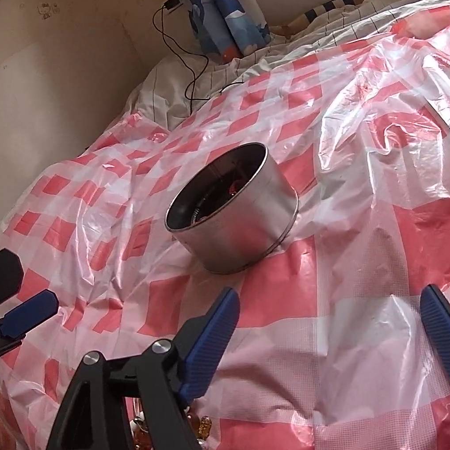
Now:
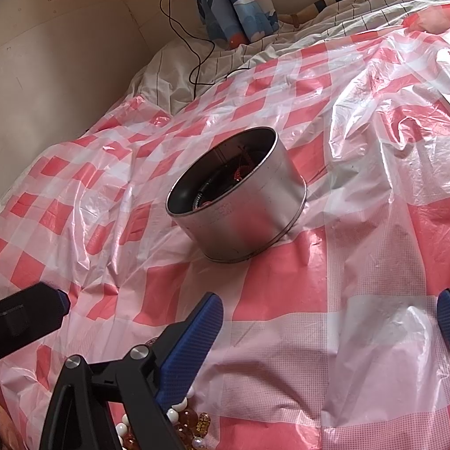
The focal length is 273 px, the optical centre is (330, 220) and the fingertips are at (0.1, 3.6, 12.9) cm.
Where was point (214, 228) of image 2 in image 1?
[211, 242]
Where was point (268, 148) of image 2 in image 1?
[259, 163]
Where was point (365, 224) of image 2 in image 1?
[350, 231]
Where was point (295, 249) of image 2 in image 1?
[288, 259]
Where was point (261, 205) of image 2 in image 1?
[254, 218]
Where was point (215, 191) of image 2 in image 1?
[212, 206]
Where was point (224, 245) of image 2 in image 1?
[221, 257]
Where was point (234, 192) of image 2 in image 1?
[228, 207]
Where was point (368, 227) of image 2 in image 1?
[352, 233]
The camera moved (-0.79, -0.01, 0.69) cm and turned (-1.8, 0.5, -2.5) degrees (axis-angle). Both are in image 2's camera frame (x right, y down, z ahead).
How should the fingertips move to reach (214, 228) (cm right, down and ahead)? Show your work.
Match in image 1: (211, 242)
Lens distortion: small
Without the rotation = (211, 242) rotated by (1.8, -0.5, 2.5) degrees = (208, 228)
Parallax in x = 208 - 214 = -6 px, too small to triangulate
Depth: about 15.6 cm
Right of the camera: about -7.1 cm
Down from the camera: about 0.5 cm
From the fingertips = (right, down, depth) - fingertips = (-7.1, 0.5, 15.6) - (0.1, 3.6, 12.9) = (-7.2, -3.1, 2.7) cm
Between the fingers? no
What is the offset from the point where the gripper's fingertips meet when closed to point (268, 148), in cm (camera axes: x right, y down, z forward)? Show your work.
Match in image 1: (259, 163)
Lens distortion: small
Without the rotation = (259, 163) rotated by (1.8, -0.5, 2.5) degrees = (259, 151)
Parallax in x = 259 - 268 = -9 px, too small to triangulate
Depth: about 20.1 cm
Right of the camera: about -4.8 cm
Down from the camera: about -5.6 cm
From the fingertips = (right, down, depth) - fingertips = (-4.8, -5.6, 20.1) - (0.1, 3.6, 12.9) = (-4.9, -9.2, 7.2) cm
Between the fingers? no
